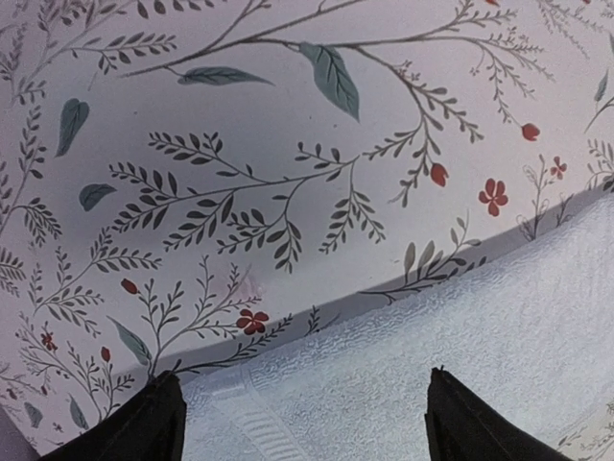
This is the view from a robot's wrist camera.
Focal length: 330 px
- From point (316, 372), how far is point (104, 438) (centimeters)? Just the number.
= 11.3
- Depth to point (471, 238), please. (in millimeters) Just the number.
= 139
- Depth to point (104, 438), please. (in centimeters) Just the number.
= 5.3
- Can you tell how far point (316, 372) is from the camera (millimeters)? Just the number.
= 151
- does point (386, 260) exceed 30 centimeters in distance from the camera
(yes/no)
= no
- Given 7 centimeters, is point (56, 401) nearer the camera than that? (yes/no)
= no
